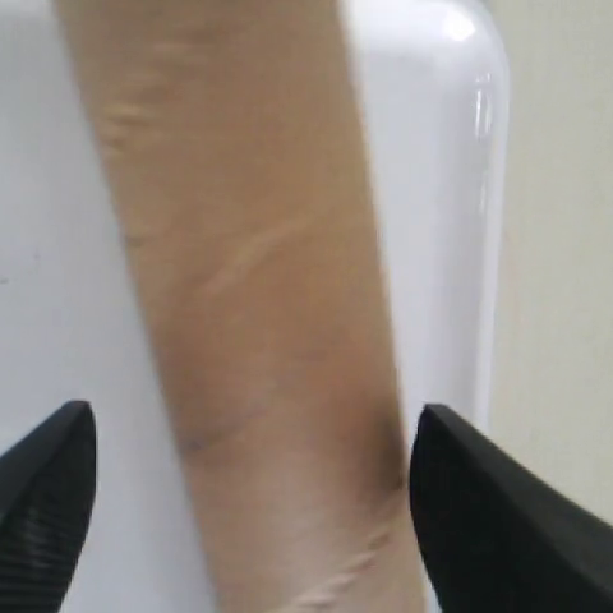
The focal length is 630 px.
Question: What is the projected distance from the fingertips to the cardboard tube along the approach direction, in inches? A rough figure will do.
Answer: ~2 inches

Question: For this frame, decide whether the end effector is aligned with the cardboard tube to within 1.7 inches. Write 1 for yes and 0 for no.
Answer: 0

